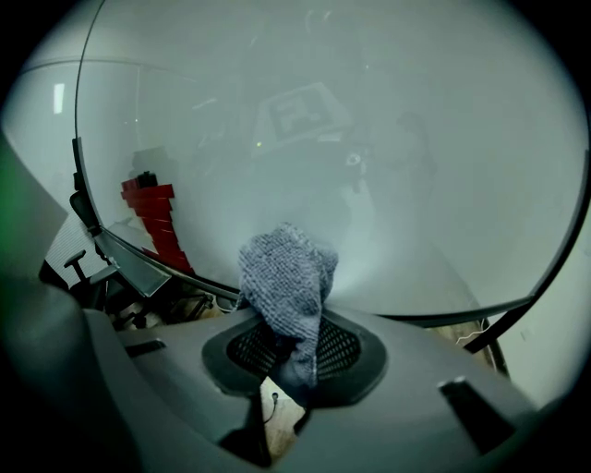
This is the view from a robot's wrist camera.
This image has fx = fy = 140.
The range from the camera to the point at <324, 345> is 3.1 inches.
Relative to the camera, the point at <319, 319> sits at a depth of 3.1 inches.
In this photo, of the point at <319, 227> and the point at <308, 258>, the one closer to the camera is the point at <308, 258>.
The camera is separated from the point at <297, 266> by 3.4 inches.
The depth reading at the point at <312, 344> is 3.0 inches.
